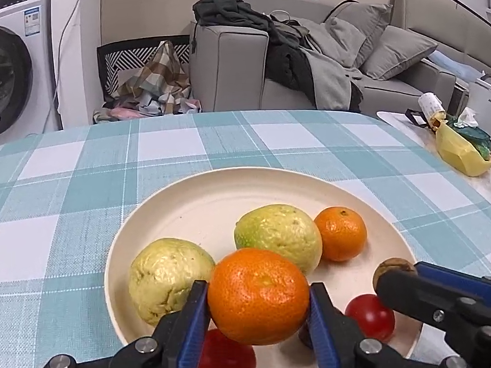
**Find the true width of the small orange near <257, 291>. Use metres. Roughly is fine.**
0.04

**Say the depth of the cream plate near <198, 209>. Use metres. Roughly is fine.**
0.23

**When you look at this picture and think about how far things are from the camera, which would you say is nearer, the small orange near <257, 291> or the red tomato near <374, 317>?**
small orange

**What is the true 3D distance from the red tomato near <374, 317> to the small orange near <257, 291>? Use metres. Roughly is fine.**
0.08

